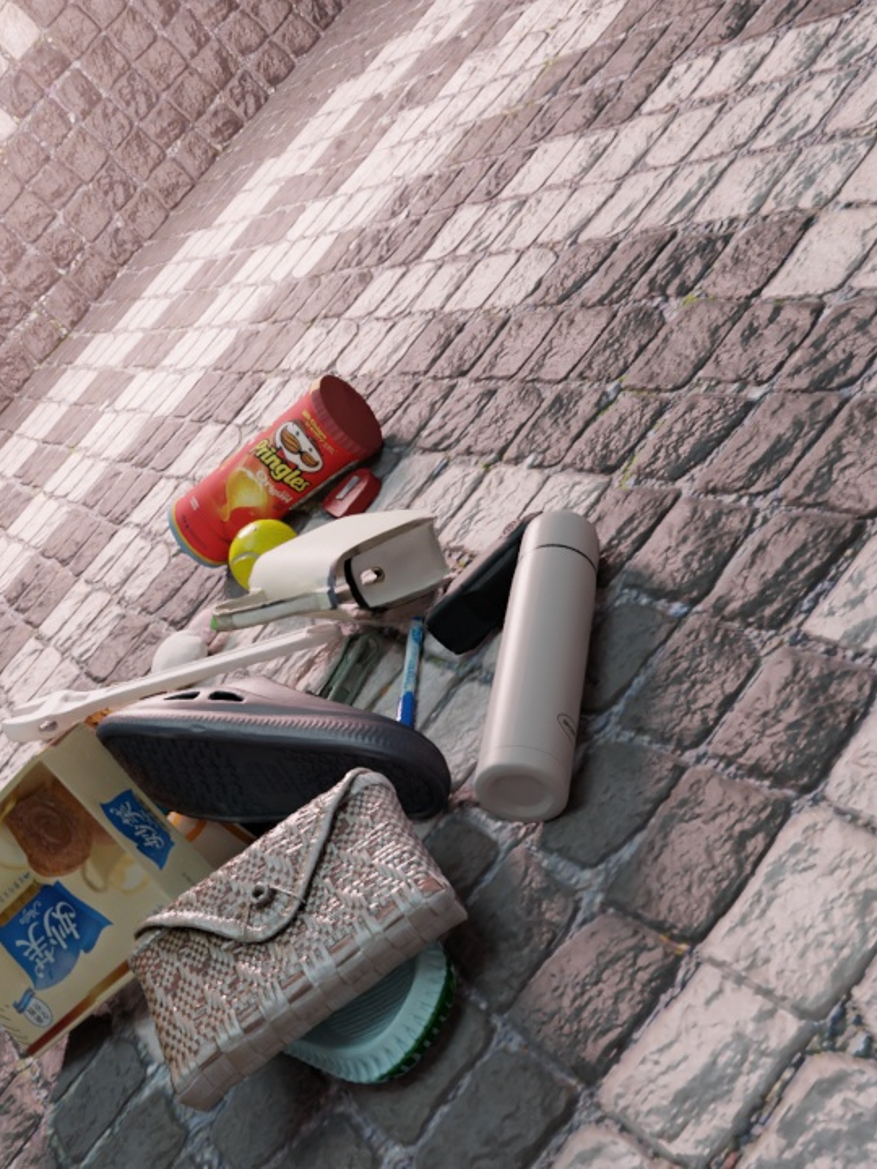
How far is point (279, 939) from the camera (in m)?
0.796
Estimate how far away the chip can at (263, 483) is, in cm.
142.0
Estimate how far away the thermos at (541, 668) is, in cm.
89.9
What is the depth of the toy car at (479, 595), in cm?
100.4
